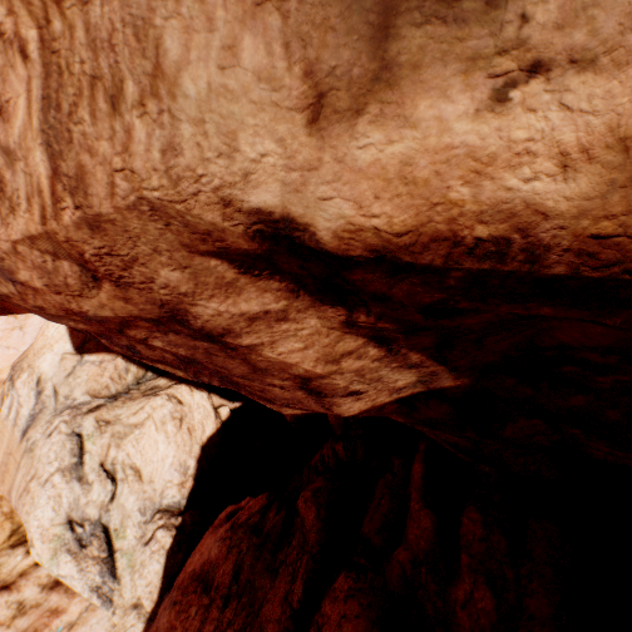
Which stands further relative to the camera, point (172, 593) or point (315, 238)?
point (172, 593)

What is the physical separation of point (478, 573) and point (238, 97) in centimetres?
834

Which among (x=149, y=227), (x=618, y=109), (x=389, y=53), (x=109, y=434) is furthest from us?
(x=109, y=434)

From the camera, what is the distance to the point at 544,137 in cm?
183

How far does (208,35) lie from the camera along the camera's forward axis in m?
2.14

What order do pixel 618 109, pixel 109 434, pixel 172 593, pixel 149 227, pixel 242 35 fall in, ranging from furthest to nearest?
pixel 109 434 → pixel 172 593 → pixel 149 227 → pixel 242 35 → pixel 618 109

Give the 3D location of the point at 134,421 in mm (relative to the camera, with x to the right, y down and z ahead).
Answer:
(-5953, 3446, 12996)

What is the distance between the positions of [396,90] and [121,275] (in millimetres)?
2569

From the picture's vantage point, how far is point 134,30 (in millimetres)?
2266

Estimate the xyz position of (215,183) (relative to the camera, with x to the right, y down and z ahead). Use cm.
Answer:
(-62, -82, 242)

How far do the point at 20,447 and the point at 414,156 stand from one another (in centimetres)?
1471

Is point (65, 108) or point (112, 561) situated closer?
point (65, 108)

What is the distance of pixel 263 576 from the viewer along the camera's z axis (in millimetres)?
8824

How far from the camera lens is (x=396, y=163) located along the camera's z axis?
6.80 ft

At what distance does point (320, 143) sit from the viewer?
2135 mm

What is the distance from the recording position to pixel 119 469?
1247 centimetres

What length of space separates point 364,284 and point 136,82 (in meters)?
1.95

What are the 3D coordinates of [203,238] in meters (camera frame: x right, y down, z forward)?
(-0.81, -0.56, 2.86)

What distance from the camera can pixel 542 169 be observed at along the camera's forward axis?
187 cm

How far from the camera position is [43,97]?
8.80 ft

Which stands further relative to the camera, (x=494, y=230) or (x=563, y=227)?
(x=494, y=230)

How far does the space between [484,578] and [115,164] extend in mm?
8399

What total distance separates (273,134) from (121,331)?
332 cm
